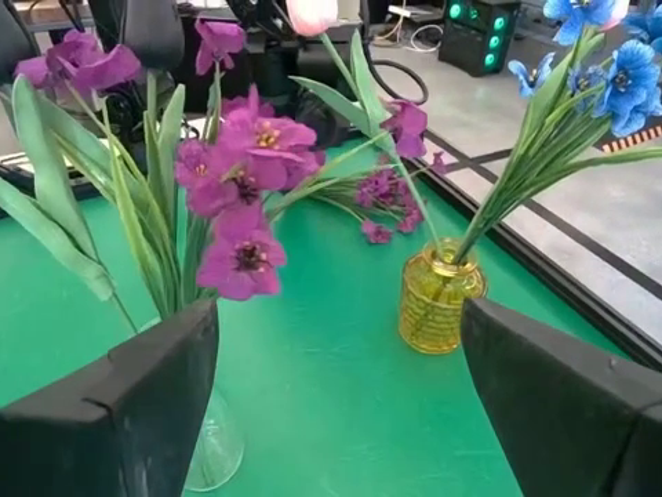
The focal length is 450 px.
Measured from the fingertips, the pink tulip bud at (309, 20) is 23.7 cm away.
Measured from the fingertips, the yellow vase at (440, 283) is 28.2 cm away.
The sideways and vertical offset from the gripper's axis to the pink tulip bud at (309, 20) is 0.1 cm left and 9.0 cm up.
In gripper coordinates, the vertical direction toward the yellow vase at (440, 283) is down.
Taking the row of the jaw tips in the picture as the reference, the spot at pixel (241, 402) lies below it.
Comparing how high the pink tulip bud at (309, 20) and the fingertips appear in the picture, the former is higher.
